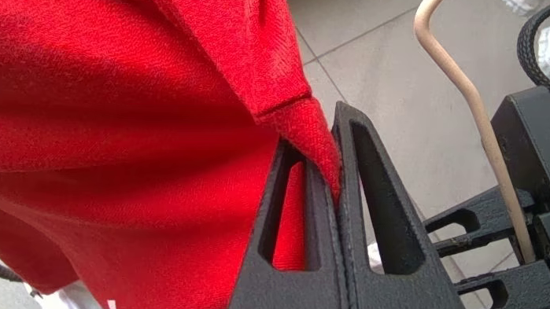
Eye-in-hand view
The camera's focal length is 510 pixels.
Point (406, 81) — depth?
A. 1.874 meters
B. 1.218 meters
B
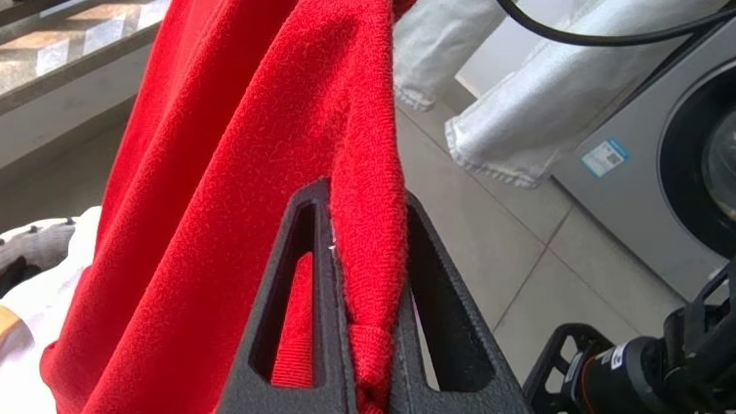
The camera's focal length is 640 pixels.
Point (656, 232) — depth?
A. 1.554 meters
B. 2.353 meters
A
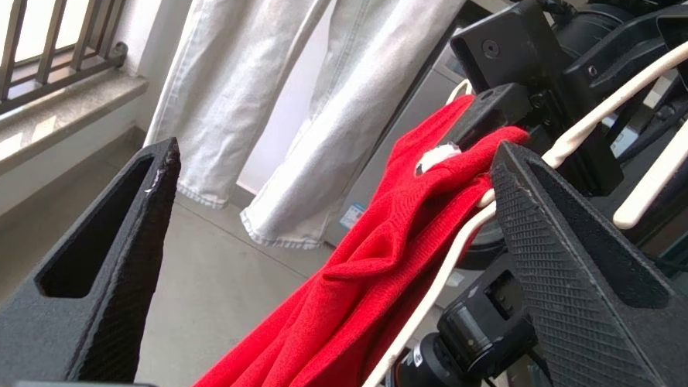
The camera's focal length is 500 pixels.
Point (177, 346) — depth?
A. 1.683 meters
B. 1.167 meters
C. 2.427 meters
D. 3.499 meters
B
